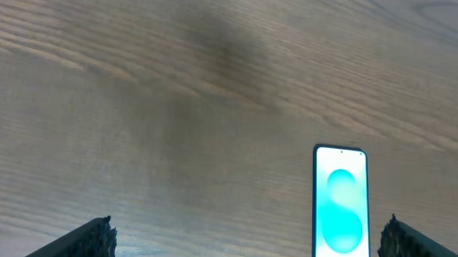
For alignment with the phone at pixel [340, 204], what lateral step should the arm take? Right: 11.3 cm.
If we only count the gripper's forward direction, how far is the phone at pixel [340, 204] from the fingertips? About 23.2 cm.
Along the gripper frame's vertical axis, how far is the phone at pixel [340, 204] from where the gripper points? Down: 18.3 cm.
